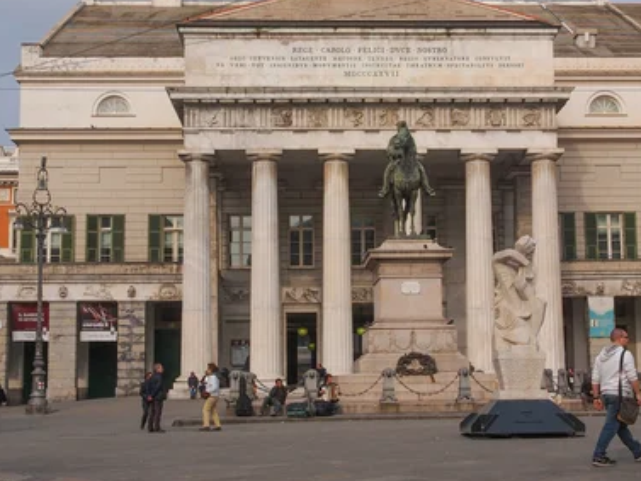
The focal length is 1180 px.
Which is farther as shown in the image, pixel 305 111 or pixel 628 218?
pixel 628 218

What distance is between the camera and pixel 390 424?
2714 centimetres

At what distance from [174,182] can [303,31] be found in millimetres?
12923

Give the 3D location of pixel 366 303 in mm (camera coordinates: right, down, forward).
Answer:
(2204, 3017, 56704)

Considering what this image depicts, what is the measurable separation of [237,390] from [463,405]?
6936mm

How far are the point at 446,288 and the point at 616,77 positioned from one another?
14421mm

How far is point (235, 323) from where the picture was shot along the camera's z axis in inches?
2270

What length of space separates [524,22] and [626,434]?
122 feet

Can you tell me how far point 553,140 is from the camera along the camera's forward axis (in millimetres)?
49541

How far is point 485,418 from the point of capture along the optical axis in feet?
67.1

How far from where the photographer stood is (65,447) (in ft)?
70.3

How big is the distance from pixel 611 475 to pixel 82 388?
4618cm

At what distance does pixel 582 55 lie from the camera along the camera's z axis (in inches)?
2413

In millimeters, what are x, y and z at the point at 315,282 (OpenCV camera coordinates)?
(-244, 2065, 57547)

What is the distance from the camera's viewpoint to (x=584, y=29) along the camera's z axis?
65.5 m

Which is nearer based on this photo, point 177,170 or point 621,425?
point 621,425

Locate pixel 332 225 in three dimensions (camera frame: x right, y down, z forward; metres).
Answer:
(0.49, -0.63, 48.39)

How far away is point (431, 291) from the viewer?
31465 mm

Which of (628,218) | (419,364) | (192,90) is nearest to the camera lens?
(419,364)

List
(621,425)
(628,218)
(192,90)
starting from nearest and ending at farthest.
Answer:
1. (621,425)
2. (192,90)
3. (628,218)

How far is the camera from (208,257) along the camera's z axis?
48957 mm

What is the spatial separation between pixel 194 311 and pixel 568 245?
1976 centimetres

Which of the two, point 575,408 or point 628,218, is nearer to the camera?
point 575,408
